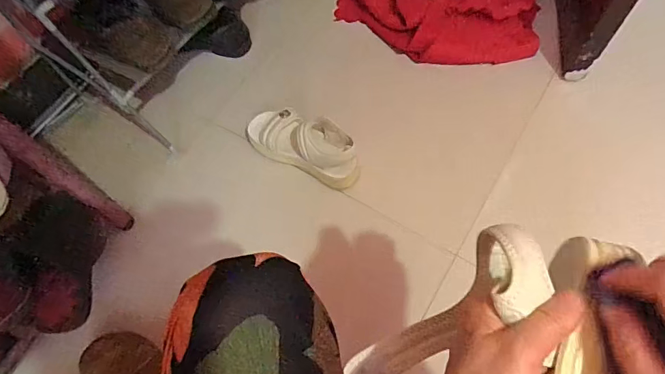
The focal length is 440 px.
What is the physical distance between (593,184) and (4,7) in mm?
1378

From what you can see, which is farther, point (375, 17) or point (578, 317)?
point (375, 17)

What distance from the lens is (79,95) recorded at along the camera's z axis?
1.14 metres

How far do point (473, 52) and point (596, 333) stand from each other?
0.90 m

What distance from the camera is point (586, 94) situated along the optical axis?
97.1 centimetres

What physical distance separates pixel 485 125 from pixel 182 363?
2.979 feet

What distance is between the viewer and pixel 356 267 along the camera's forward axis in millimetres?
798

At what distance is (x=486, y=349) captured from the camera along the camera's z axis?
0.891ft

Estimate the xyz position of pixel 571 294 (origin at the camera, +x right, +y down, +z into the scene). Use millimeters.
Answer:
(155, 70, 284)

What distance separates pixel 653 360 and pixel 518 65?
914mm

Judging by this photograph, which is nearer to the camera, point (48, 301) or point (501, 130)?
point (48, 301)

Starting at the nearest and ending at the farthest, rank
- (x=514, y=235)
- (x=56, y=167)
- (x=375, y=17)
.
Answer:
(x=514, y=235)
(x=56, y=167)
(x=375, y=17)

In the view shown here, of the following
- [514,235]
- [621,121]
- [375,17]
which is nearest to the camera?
[514,235]

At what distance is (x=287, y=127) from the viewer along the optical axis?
0.93m

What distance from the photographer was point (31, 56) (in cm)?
106.3

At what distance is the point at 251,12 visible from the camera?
3.833ft

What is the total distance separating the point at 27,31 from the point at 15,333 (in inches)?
28.86

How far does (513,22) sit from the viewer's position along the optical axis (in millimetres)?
1024

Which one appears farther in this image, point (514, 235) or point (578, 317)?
point (514, 235)

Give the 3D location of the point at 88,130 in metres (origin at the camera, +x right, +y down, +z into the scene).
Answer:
(-0.676, -0.157, 1.210)

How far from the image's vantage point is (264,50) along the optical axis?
1.15 m

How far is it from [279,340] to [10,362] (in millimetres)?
668

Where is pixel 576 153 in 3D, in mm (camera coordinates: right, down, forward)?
(545, -75, 978)
